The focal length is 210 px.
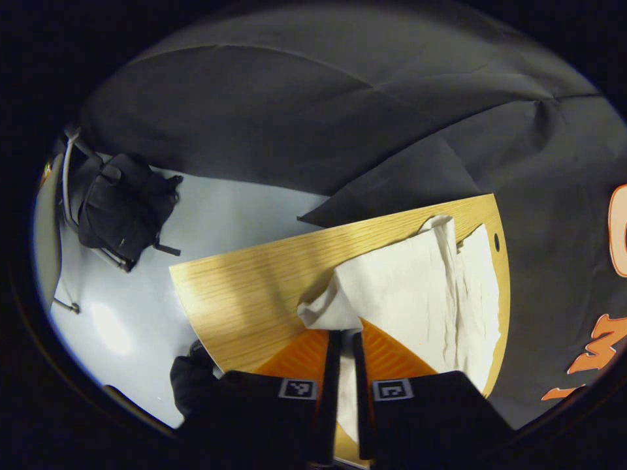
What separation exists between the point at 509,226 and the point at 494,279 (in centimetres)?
28.6

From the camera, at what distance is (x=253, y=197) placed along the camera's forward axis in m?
0.872

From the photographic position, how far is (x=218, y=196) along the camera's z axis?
813 millimetres

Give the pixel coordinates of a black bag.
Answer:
(121, 202)

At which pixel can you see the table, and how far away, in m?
[241,287], 0.118 m

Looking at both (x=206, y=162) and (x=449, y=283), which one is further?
(x=206, y=162)

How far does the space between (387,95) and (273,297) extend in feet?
1.649

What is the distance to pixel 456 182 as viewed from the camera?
1.715 ft

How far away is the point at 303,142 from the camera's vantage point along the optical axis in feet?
1.882

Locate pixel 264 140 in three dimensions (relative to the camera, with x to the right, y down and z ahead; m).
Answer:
(-0.157, -0.320, 0.556)

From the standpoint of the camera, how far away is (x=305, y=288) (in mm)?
137

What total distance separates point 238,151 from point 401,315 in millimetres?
683

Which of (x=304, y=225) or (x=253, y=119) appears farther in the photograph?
(x=304, y=225)

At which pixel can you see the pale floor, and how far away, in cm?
(222,209), 81.9 cm

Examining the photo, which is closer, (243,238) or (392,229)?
(392,229)

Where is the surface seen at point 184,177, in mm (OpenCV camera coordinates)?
(-567, -279, 748)

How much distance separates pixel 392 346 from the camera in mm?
95

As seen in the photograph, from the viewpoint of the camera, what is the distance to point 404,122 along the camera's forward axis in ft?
1.449

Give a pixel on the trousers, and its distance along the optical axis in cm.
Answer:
(411,287), 18.1 cm

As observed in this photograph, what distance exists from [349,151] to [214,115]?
0.432m

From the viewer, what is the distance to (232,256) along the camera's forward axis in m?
0.118
